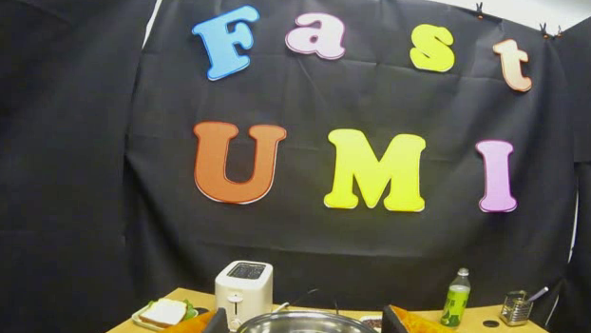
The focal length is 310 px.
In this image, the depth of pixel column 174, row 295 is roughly 31 inches.
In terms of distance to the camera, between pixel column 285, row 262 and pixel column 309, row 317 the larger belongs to pixel column 285, row 262.
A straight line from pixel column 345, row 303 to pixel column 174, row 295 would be 22 inches long.
